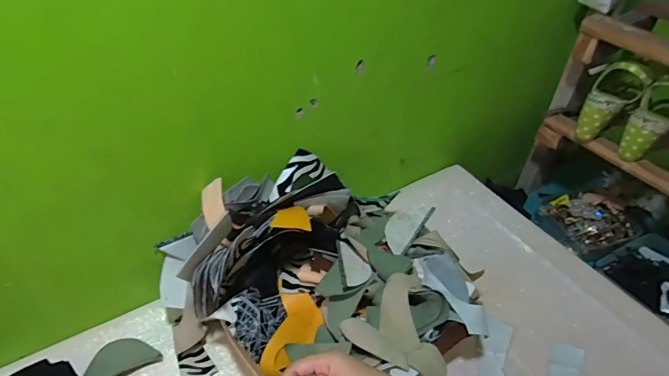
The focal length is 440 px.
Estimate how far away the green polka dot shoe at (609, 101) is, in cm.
81.1
